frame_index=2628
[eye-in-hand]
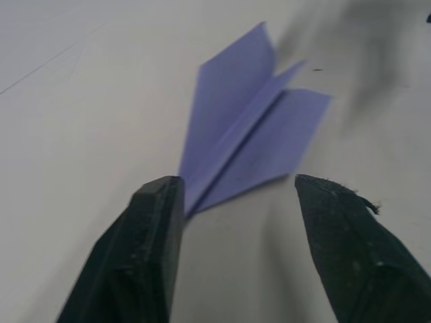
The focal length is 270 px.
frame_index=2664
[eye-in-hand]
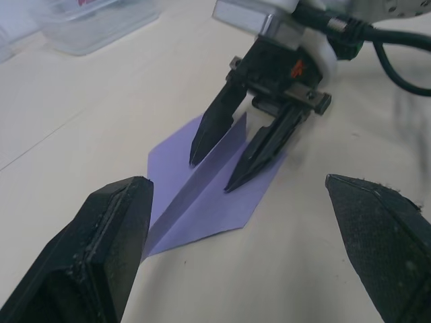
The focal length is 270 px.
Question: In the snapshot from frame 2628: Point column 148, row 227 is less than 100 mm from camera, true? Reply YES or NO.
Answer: YES

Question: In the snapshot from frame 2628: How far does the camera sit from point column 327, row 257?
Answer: The distance from the camera to point column 327, row 257 comes out to 74 mm.

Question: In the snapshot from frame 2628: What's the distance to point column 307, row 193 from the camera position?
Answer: The depth at point column 307, row 193 is 88 mm.

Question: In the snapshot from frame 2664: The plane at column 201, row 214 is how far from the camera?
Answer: The plane at column 201, row 214 is at a depth of 179 mm.

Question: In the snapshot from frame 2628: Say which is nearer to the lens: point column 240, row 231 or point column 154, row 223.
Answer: Point column 240, row 231 and point column 154, row 223 differ in depth, and the closer of them is point column 154, row 223.

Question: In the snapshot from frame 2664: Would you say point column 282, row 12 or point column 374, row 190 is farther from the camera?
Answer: Given point column 282, row 12 and point column 374, row 190, the farther one from the lens is point column 282, row 12.

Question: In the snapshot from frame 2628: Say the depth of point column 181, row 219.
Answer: In camera coordinates, point column 181, row 219 has a depth of 89 mm.

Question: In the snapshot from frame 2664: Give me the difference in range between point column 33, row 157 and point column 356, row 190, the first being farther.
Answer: Subtracting the depth of point column 356, row 190 from that of point column 33, row 157 gives 184 mm.

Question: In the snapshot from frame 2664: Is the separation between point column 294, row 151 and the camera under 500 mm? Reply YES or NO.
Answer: YES

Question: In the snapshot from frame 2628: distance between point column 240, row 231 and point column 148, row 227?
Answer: The 3D distance between point column 240, row 231 and point column 148, row 227 comes to 71 mm.

